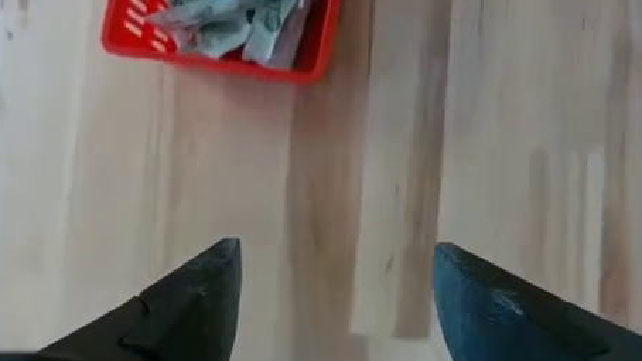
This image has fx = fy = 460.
[INFO] distance camera to point <188, 26> (cm): 25.0
[INFO] point <529, 295> camera depth (cm): 8.0
[INFO] distance from camera to point <538, 91> (cm): 26.2
[INFO] distance point <529, 295> to point <538, 91> (cm): 21.3
[INFO] straight-line distance point <188, 26> to point <475, 346> (cm): 22.5
[INFO] distance from camera to point <461, 322> (cm): 9.2
